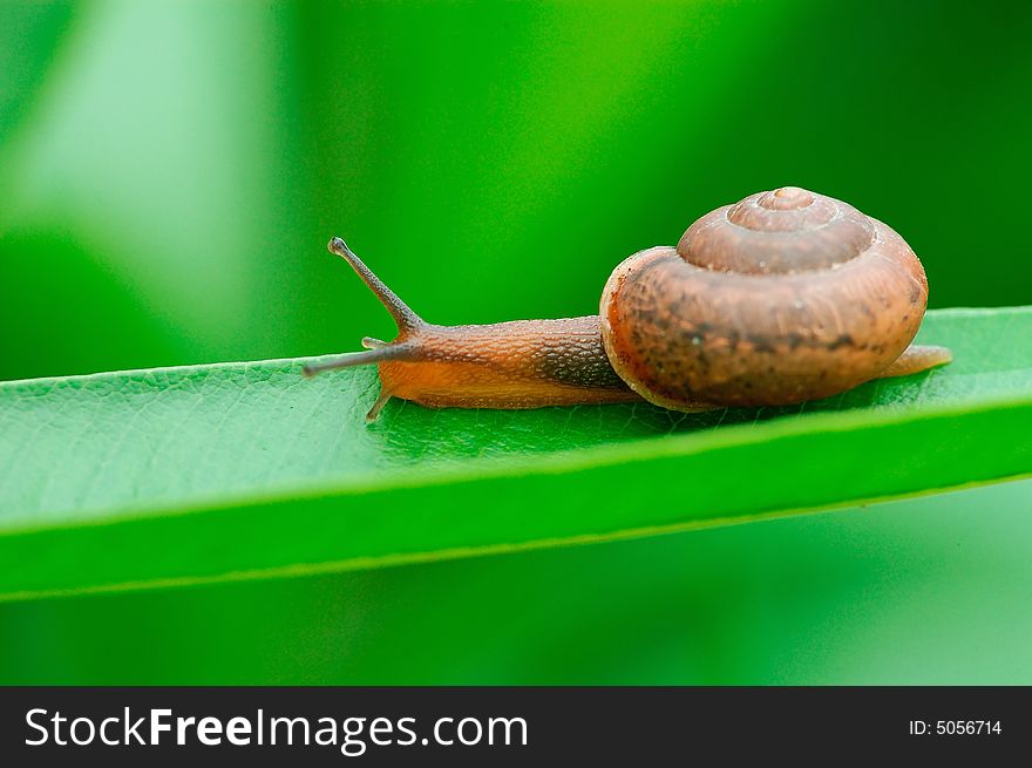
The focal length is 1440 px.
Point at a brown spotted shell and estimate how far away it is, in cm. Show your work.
Position in the image: (765, 304)
Endpoints: (603, 337), (922, 273)
Span in the image = √((922 − 603)² + (337 − 273)²) = 325 px
True span ≈ 1.6 cm
Depth = focal length × true span / span in the image = 1440 × 1.6 / 325 = 7.1 cm
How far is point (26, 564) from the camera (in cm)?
5.3
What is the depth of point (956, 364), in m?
0.073
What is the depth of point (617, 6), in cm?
8.5
